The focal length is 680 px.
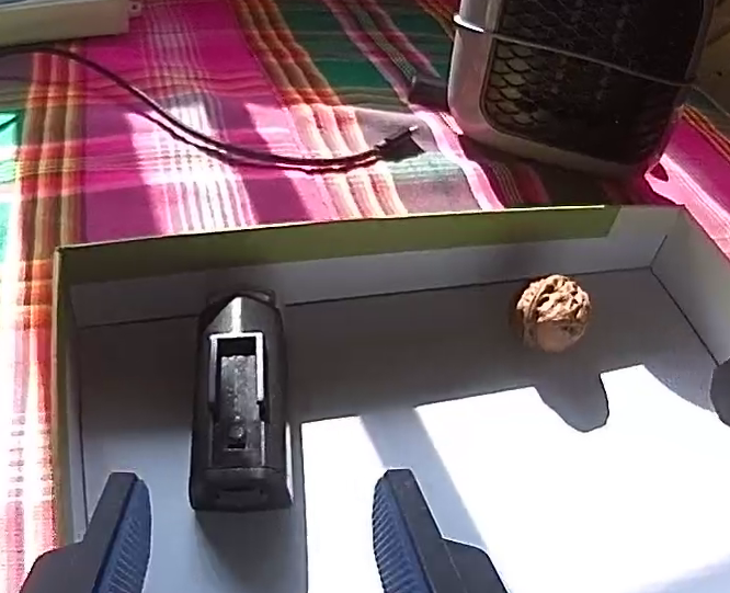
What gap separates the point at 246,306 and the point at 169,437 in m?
0.044

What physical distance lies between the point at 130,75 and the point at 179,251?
0.176 metres

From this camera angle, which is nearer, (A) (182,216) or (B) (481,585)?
(B) (481,585)

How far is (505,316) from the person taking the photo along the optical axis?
24.2 centimetres

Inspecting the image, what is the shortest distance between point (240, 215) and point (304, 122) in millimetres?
81

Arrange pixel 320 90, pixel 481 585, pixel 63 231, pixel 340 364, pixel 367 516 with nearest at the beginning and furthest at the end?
pixel 481 585
pixel 367 516
pixel 340 364
pixel 63 231
pixel 320 90

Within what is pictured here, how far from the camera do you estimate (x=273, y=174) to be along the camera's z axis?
10.96 inches

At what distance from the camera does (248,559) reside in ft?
0.532

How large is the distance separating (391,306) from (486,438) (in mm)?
58

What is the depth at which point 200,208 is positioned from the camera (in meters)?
0.255

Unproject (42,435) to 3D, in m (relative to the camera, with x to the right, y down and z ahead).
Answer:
(-0.092, 0.040, 0.175)

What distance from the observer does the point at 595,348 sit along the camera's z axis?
240 mm

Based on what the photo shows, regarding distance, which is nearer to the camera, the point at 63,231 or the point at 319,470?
the point at 319,470

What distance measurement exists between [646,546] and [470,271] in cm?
11.3

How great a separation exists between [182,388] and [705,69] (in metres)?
0.731

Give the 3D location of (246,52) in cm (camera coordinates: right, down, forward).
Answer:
(-6.5, -14.1, 36.6)

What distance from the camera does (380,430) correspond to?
19.9 centimetres

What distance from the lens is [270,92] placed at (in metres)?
0.335

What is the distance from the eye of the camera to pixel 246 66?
1.154ft

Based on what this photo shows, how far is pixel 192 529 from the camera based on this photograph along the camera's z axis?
0.164 m

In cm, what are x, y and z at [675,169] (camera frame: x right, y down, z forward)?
(18.5, -7.4, 36.4)

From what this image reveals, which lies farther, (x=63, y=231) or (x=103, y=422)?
(x=63, y=231)

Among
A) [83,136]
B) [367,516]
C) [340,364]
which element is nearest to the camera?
[367,516]
